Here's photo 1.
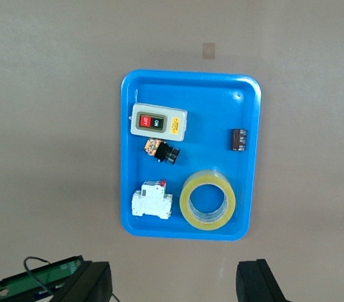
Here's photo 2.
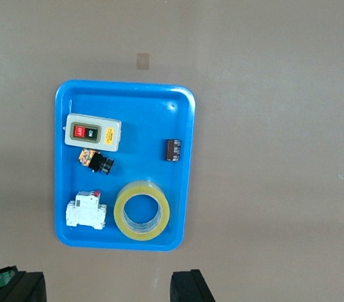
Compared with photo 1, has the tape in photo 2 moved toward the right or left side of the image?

Left.

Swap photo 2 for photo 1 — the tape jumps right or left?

Right.

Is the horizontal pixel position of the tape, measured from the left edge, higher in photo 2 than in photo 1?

No.

